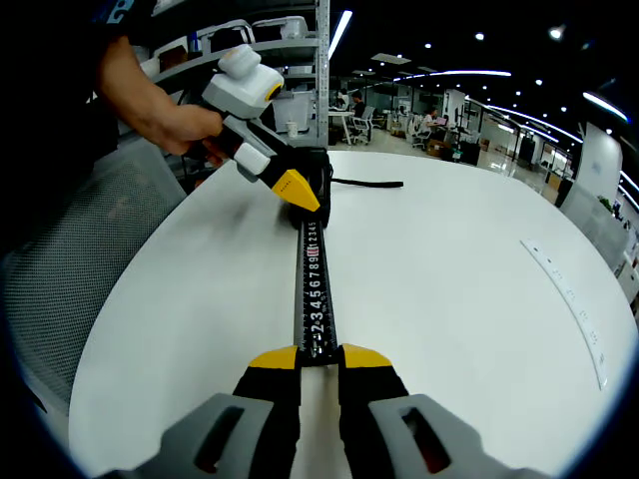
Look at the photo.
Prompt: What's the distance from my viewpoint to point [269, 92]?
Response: 0.176 m

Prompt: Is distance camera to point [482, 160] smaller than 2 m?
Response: No

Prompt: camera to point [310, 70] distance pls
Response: 1.650 m

